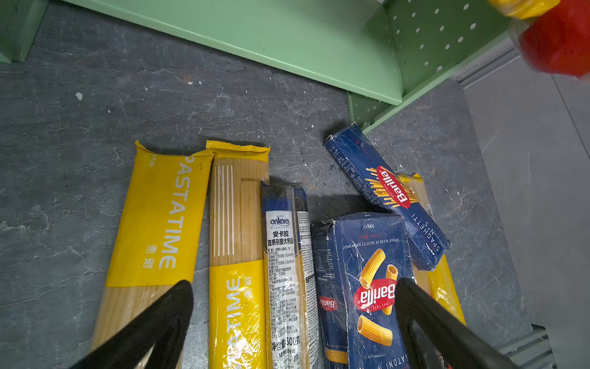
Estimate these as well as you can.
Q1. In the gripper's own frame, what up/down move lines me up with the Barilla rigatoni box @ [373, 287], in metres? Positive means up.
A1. -0.168

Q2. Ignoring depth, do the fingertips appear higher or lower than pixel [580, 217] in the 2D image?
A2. lower

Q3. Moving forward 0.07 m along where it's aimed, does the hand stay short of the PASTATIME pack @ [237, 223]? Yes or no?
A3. yes

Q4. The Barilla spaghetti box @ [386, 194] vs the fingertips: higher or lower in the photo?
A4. higher

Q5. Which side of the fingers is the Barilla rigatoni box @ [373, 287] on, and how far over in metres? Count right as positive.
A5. 0.109

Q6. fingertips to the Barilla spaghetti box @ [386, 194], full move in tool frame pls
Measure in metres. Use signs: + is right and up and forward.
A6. (0.159, -0.098, 0.242)

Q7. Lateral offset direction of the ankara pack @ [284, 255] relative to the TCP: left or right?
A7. left

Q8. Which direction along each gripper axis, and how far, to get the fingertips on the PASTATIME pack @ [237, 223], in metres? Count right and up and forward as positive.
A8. (-0.073, -0.084, 0.152)

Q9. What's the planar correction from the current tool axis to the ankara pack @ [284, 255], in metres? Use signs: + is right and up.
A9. (-0.013, -0.116)

